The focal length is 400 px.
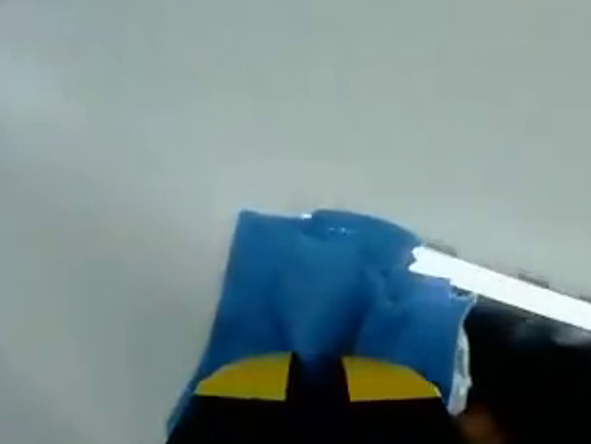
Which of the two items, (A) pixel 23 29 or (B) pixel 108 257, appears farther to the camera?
(A) pixel 23 29

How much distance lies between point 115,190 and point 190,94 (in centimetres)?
6.1

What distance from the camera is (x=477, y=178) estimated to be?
0.474 ft

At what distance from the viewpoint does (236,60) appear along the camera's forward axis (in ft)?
0.613

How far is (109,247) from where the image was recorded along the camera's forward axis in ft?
0.591

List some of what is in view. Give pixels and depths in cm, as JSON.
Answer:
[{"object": "blue cloth", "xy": [312, 301], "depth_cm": 11.4}]

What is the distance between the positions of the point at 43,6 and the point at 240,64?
9.20 inches

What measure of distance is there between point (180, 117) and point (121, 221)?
5.8 cm

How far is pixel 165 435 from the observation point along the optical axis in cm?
15.2

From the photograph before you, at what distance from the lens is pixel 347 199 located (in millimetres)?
156

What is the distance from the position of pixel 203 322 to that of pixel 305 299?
0.063 m

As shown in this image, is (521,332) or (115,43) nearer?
(521,332)

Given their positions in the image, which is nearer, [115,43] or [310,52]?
[310,52]

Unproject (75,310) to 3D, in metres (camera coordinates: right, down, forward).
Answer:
(-0.109, 0.047, 0.177)

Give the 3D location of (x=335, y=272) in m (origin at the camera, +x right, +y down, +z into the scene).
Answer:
(0.011, 0.014, 0.113)

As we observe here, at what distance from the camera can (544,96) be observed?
0.143 meters

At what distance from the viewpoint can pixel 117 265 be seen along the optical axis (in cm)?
17.7

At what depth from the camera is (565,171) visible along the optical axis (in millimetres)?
135
